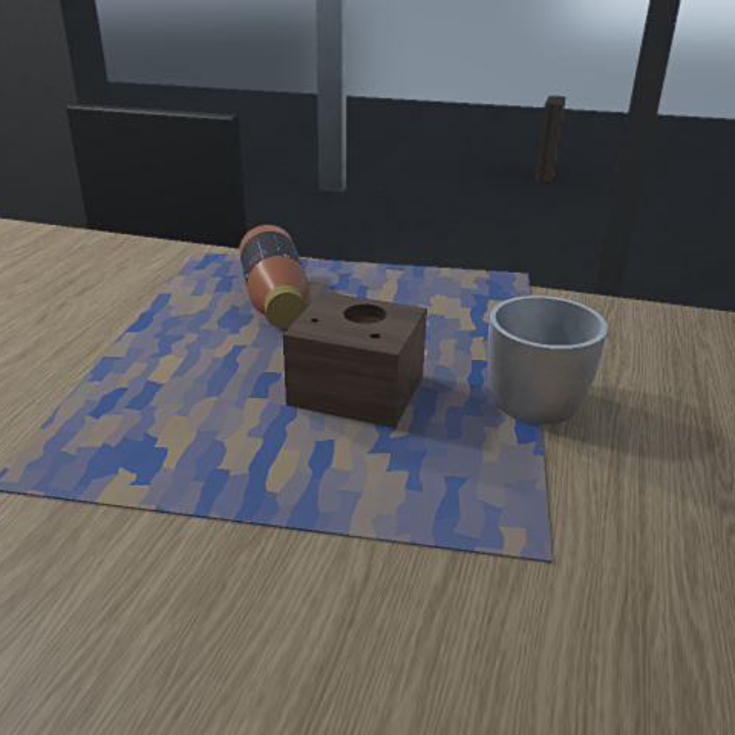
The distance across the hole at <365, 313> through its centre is 2.9 cm.
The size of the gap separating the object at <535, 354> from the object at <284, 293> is 14.6 cm.
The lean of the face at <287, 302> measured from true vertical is 1°.
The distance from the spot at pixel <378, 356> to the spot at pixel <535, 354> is 9.3 cm.
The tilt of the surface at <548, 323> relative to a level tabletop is 87°.
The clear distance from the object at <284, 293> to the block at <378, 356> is 3.4 cm.
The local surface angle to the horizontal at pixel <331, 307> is 0°.
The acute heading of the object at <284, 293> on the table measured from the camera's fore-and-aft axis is 14°.
